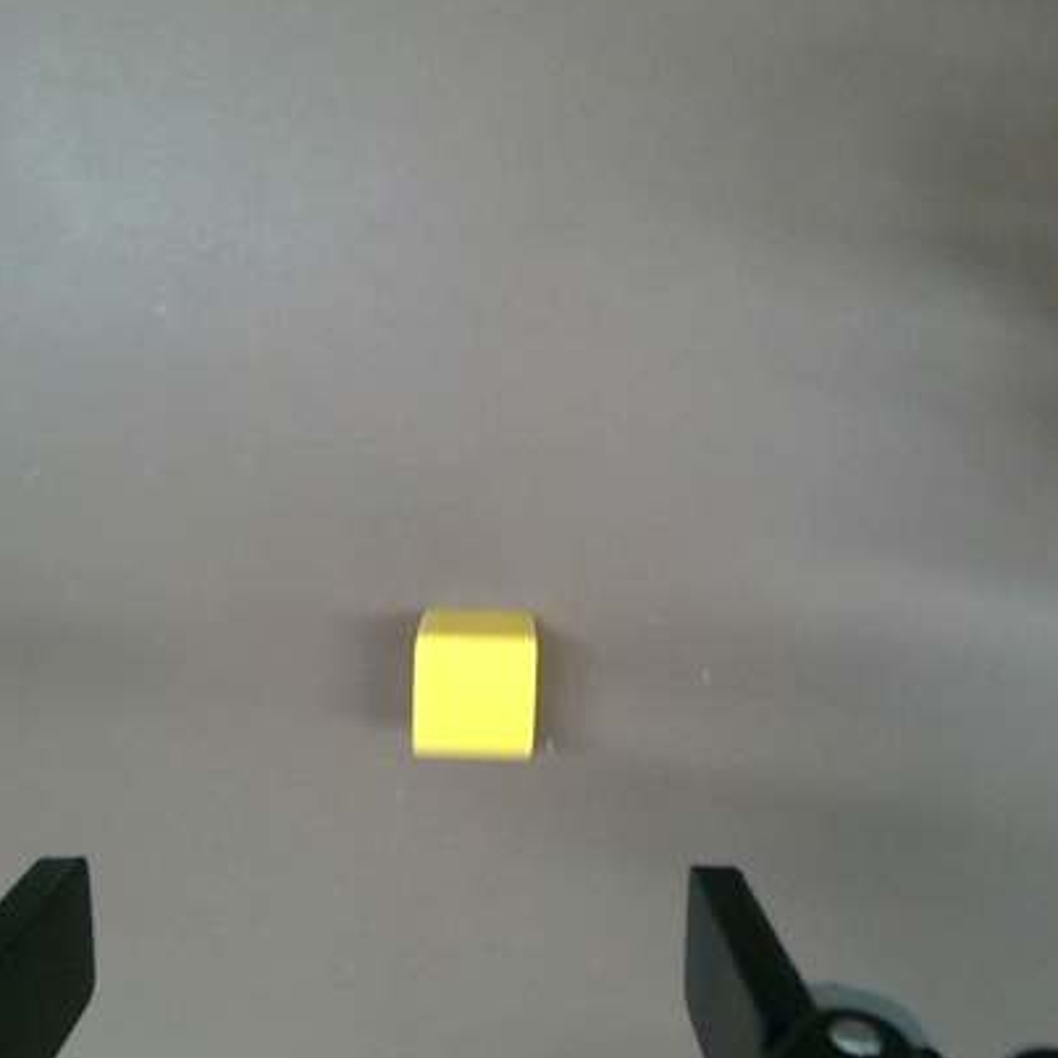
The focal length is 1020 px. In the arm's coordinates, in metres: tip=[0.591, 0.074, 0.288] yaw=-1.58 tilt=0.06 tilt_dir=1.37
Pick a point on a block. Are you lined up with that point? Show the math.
Block: pixel (473, 655)
Going straight down, the gripper lands at: (475, 587)
Error right in the picture ≈ 0.001 m
Error up in the picture ≈ -0.019 m
Picture right, in the arm's axes = (cos(yaw), sin(yaw)) = (cos(-1.58), sin(-1.58)) = (-0.009, -1.000)
Picture up, in the arm's axes = (-sin(yaw), cos(yaw)) = (1.000, -0.009)
Move = error right × picture right + error up × picture up = 0.001 × (-0.009, -1.000) + (-0.019) × (1.000, -0.009) = (-0.019, -0.001) m
Goal = tip + move = (0.591, 0.074) + (-0.019, -0.001) = (0.572, 0.073) m
Length of the move = √((-0.019)² + (-0.001)²) = 0.019 m
Lined up (within 0.02 m)? 0.019 < 0.02, so yes
